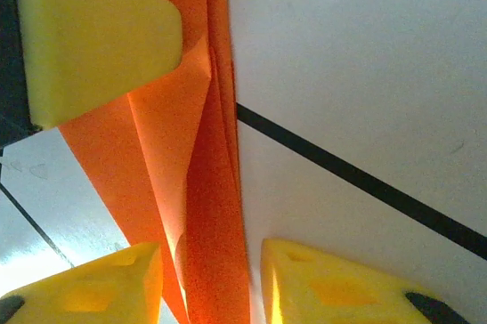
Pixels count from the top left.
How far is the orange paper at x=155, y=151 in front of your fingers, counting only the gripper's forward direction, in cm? 2.4
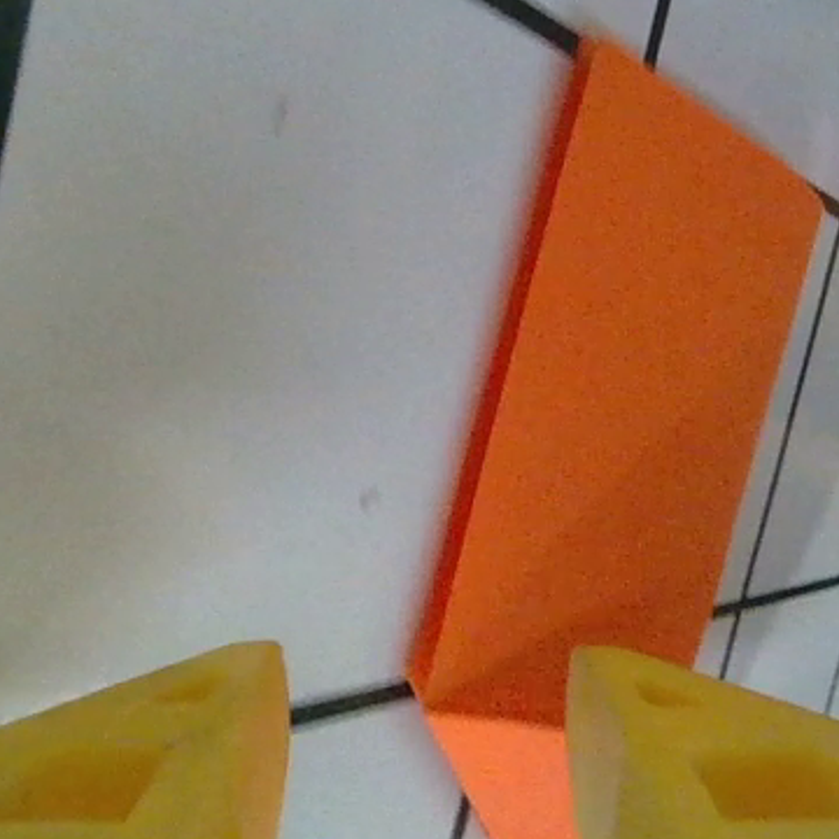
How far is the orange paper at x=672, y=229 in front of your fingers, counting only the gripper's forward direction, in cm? 8.5
